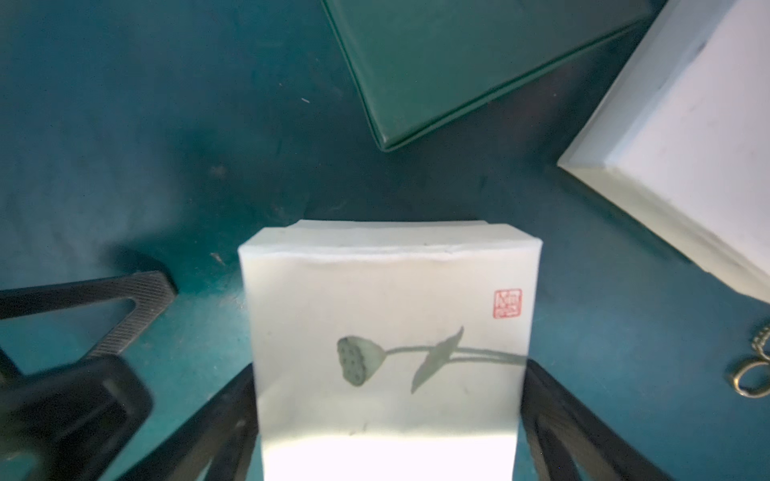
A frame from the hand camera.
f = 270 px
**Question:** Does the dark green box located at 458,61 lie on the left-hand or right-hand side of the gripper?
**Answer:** right

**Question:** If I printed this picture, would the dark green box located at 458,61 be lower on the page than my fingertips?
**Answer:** no

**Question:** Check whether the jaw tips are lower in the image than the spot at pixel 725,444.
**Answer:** no

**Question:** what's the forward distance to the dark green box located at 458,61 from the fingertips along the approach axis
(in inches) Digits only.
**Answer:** 1.2

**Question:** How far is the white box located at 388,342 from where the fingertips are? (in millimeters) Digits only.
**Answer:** 25

